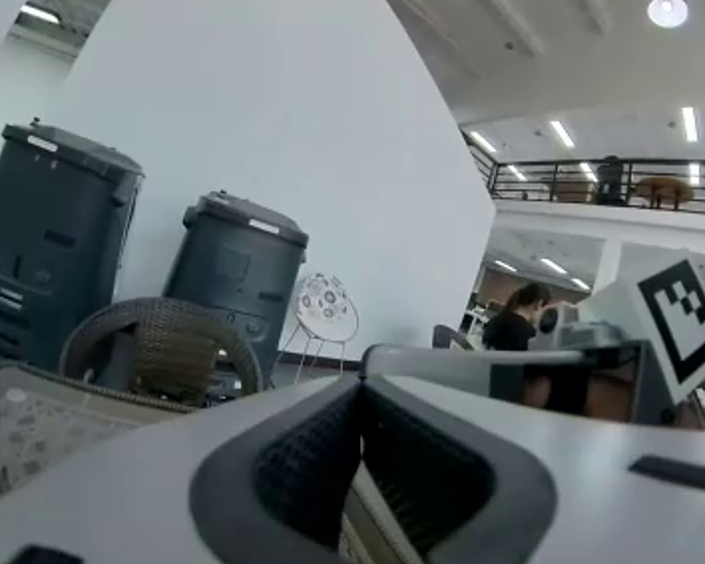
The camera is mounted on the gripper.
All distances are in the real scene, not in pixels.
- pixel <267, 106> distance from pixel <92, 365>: 181 centimeters
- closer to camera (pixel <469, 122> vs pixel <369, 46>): Pixel <369, 46>
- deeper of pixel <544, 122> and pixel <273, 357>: Pixel <544, 122>
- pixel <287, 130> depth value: 188 centimeters
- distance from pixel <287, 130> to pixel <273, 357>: 148 centimeters
